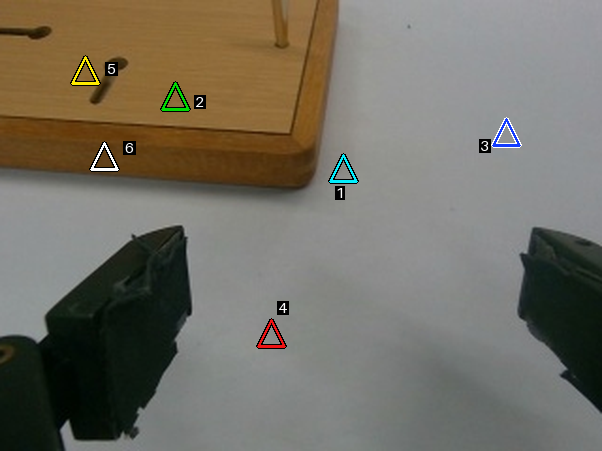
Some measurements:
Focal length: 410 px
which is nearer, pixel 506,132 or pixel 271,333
Pixel 271,333, I think.
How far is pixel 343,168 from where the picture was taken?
I'd estimate 163 mm.
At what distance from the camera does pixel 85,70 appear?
The depth is 169 mm.
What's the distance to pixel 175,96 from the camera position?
Roughly 159 mm.
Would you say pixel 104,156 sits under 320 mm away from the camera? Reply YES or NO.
YES
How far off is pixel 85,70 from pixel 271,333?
Estimated: 131 mm.
